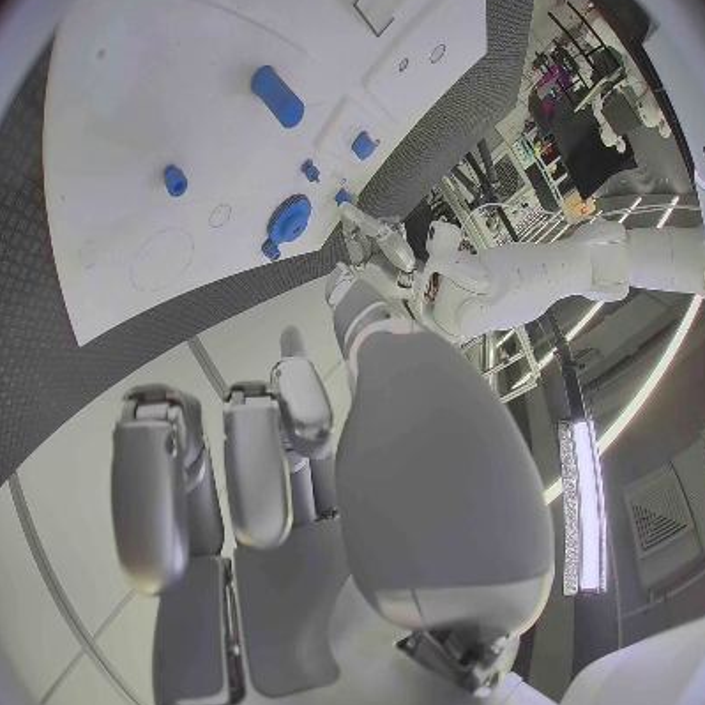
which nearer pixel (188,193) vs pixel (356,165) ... pixel (188,193)
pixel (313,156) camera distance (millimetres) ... 224
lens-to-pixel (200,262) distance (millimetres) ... 221
